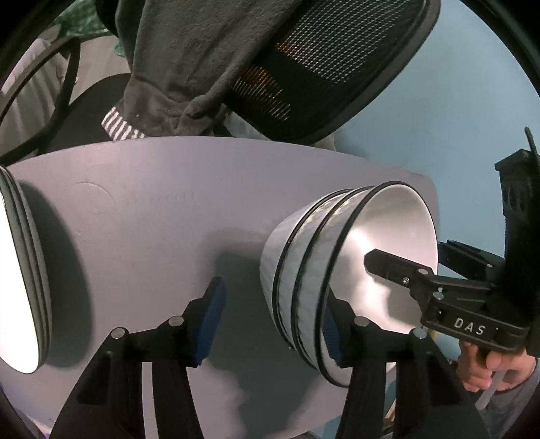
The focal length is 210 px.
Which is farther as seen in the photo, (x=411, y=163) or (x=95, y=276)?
(x=411, y=163)

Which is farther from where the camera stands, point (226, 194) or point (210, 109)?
point (210, 109)

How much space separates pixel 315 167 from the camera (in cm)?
17.0

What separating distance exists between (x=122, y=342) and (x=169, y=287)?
76 mm

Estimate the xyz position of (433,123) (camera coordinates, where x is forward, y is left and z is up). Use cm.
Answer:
(25.1, -29.2, 18.8)

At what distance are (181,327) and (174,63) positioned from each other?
312 millimetres

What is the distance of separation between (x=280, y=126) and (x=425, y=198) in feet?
0.778

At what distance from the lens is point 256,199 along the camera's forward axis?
0.153 m

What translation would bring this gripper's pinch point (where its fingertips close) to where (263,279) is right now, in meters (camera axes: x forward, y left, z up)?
(0.016, 0.005, -0.001)

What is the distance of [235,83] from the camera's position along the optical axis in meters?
0.240

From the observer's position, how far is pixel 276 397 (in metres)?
0.173

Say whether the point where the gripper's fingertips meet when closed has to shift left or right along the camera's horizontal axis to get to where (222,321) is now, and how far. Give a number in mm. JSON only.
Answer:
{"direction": "left", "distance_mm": 37}

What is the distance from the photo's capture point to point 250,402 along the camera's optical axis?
162mm

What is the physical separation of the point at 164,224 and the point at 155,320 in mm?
73

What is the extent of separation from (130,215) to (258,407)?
0.225 meters

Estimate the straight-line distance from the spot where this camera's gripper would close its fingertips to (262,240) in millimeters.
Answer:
37

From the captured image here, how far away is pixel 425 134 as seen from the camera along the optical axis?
10.83 inches

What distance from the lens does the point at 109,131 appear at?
0.254 metres

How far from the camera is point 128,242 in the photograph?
4.71 inches

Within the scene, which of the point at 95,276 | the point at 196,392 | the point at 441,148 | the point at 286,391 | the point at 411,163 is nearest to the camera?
the point at 95,276

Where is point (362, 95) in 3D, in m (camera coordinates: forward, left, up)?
(0.136, -0.078, 0.112)

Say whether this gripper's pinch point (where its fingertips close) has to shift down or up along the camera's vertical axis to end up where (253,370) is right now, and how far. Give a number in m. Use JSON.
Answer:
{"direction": "down", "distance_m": 0.096}

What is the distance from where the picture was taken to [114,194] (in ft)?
0.371

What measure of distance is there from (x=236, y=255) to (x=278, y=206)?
0.159ft

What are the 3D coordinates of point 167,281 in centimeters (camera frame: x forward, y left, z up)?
(13.1, 7.3, -3.7)

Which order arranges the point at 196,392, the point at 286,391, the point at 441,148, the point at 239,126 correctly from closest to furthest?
the point at 196,392, the point at 286,391, the point at 441,148, the point at 239,126
